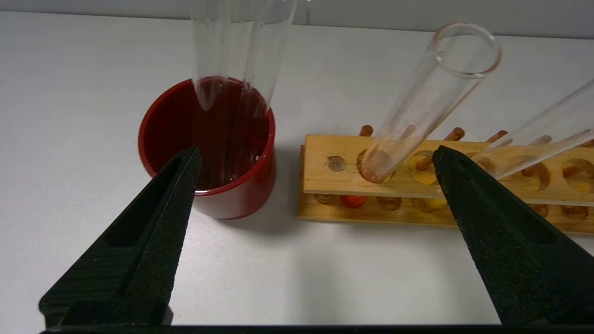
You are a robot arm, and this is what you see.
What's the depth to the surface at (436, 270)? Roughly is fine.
Approx. 23 centimeters.
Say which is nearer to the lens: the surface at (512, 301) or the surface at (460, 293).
The surface at (512, 301).
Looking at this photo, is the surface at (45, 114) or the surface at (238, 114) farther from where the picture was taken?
The surface at (45, 114).
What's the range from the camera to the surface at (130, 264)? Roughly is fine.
Approx. 7 centimeters.
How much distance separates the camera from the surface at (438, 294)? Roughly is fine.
Approx. 22 centimeters.
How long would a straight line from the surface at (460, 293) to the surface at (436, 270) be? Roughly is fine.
Approx. 2 centimeters.
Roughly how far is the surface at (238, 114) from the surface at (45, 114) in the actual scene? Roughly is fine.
Approx. 23 centimeters.
